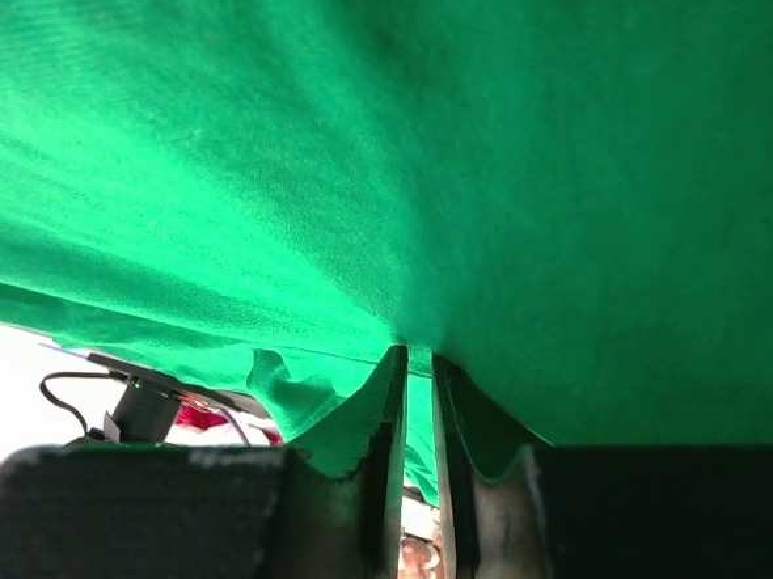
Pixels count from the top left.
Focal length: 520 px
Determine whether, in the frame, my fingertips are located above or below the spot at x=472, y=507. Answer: above
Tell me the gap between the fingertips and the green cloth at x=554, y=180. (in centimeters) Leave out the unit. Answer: 7.3
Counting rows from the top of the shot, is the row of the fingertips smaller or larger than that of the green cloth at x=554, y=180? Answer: larger
